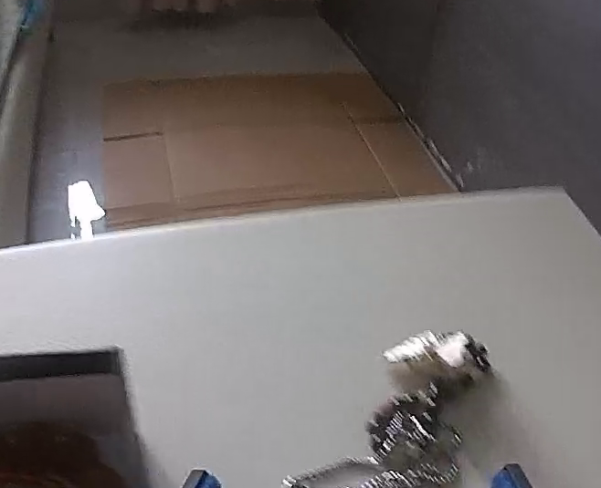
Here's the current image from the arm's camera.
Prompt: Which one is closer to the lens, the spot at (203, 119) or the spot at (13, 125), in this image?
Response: the spot at (13, 125)

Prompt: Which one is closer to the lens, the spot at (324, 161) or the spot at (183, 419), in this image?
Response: the spot at (183, 419)

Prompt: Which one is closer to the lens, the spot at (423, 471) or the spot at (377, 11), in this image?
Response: the spot at (423, 471)

